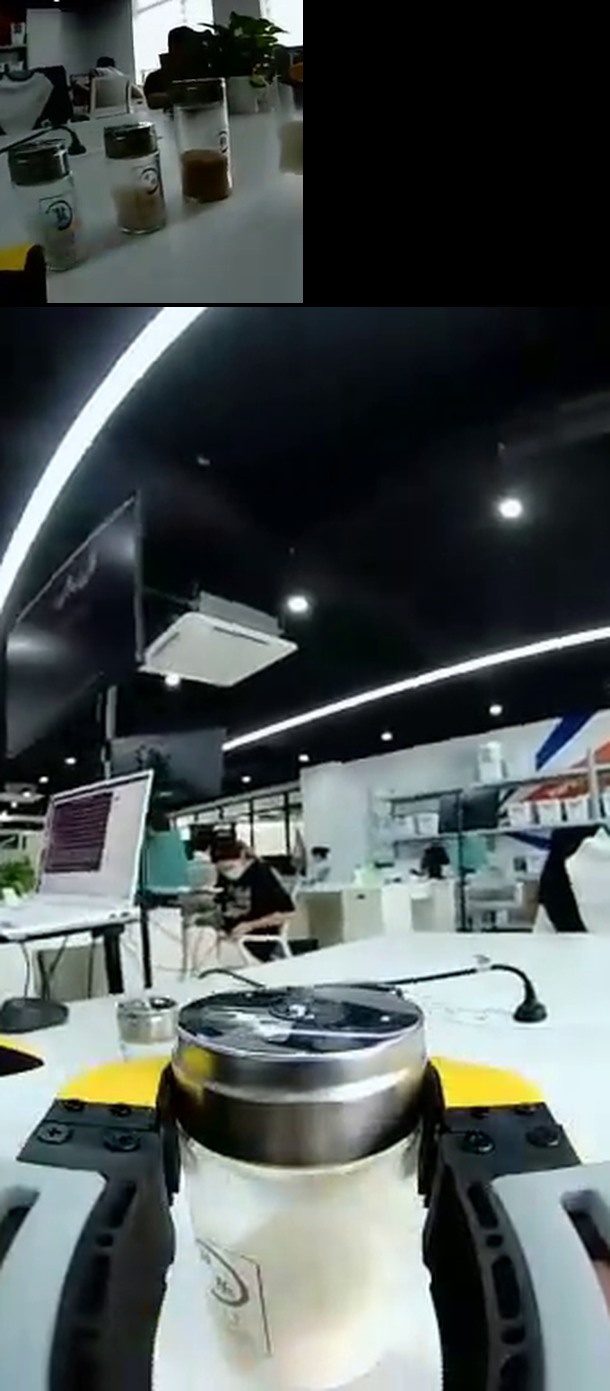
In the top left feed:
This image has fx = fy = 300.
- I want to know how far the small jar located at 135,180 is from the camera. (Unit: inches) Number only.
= 9.0
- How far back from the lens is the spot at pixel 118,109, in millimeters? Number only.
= 2830
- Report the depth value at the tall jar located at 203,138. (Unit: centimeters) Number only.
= 27.4
